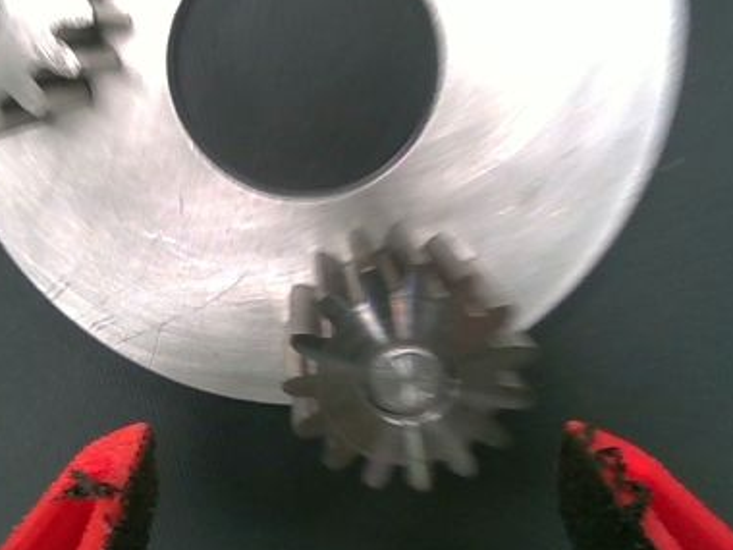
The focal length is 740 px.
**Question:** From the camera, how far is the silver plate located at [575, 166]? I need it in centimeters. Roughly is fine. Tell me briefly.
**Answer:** Along the camera's viewing axis, the silver plate located at [575, 166] is 15 centimeters out.

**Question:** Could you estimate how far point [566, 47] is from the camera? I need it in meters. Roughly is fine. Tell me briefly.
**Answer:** Seen from the camera, point [566, 47] lies at a depth of 0.14 meters.

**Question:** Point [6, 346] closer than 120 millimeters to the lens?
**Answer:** No.

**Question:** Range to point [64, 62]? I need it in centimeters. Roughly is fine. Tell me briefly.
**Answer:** In camera coordinates, point [64, 62] has a depth of 11 centimeters.

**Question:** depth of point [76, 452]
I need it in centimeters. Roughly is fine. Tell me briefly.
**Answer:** Point [76, 452] has a depth from the camera of 16 centimeters.

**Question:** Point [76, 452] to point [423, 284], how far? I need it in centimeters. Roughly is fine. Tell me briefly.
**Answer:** The 3D distance between point [76, 452] and point [423, 284] comes to 9 centimeters.

